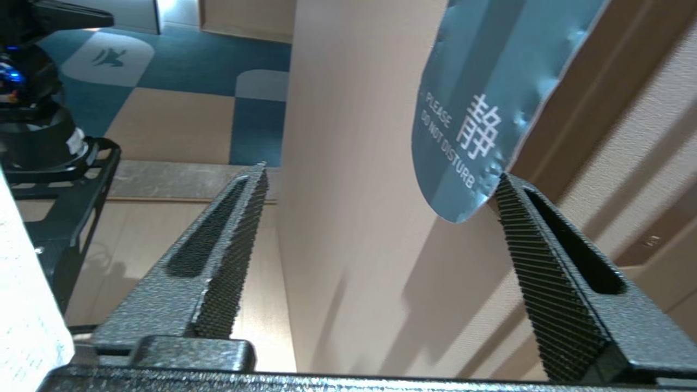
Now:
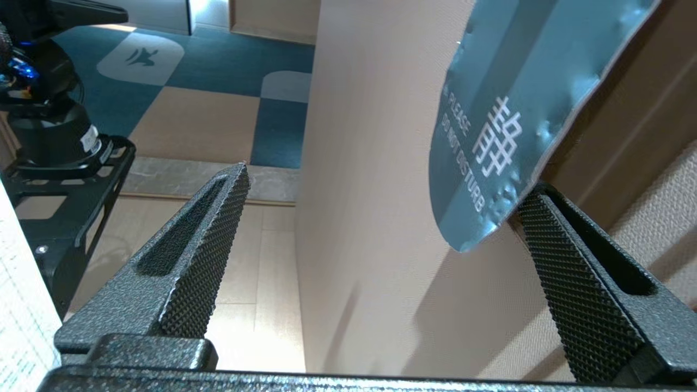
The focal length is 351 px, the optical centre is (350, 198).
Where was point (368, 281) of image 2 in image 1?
[357, 265]
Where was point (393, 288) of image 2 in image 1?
[381, 268]
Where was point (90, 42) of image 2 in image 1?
[56, 42]
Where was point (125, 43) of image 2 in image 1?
[90, 44]
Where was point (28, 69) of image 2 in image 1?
[14, 74]
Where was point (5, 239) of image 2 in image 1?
[11, 238]
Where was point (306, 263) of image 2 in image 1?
[292, 258]
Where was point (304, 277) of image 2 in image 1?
[289, 272]
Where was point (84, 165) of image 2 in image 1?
[71, 168]
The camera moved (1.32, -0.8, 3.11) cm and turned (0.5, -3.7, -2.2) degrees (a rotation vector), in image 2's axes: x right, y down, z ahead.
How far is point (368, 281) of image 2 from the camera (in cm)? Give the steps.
Match in image 1: (357, 265)
Lens distortion: small
Without the rotation = (357, 265) rotated by (-0.5, 3.7, 2.2) degrees = (377, 269)
Disparity in y = 269 − 281 = -12 px
Pixels from centre = 269 − 198 = 71 px
Depth = (focal length × move down − pixels from centre × move ahead) / disparity = (351 × (-0.8) − 71 × 3.11) / (-12) = (-280.8 − 220.81) / (-12) = -501.61 / (-12) = 41.8 cm
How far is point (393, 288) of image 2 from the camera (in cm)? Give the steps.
Match in image 1: (381, 268)
Lens distortion: small
Without the rotation = (381, 268) rotated by (-0.5, 3.7, 2.2) degrees = (401, 273)
Disparity in y = 273 − 288 = -15 px
Pixels from centre = 273 − 198 = 75 px
Depth = (focal length × move down − pixels from centre × move ahead) / disparity = (351 × (-0.8) − 75 × 3.11) / (-15) = (-280.8 − 233.25) / (-15) = -514.05 / (-15) = 34.3 cm
